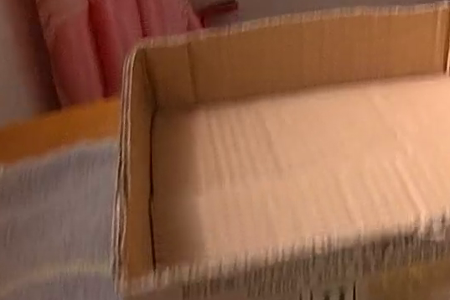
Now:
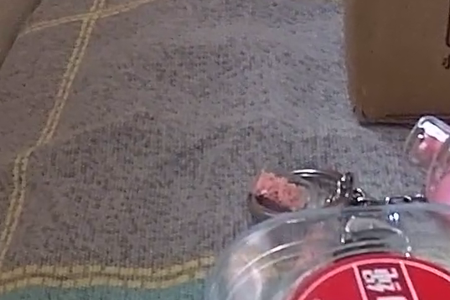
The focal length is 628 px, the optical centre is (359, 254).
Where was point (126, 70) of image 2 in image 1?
out of view
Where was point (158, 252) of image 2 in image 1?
out of view
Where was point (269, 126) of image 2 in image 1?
out of view
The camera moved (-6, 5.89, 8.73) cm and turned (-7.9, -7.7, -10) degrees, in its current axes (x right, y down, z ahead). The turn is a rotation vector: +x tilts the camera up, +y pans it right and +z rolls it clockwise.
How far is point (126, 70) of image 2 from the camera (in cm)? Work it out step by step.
In image 1: out of view, so can't triangulate
Estimated depth: about 23.2 cm
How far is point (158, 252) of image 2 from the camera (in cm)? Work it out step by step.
In image 1: out of view, so can't triangulate
Estimated depth: about 18.1 cm
